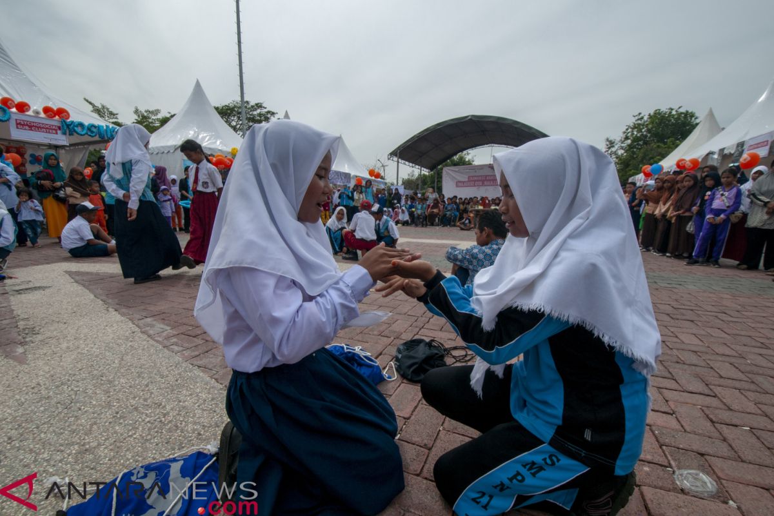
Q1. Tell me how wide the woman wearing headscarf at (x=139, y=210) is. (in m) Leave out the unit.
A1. 0.37

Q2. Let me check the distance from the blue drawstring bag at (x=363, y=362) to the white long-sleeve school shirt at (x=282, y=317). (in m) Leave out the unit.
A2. 0.90

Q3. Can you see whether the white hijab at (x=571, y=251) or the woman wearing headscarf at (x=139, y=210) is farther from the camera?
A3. woman wearing headscarf

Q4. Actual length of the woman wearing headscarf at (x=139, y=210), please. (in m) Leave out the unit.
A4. 1.36

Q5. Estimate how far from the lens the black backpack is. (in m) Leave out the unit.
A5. 2.09

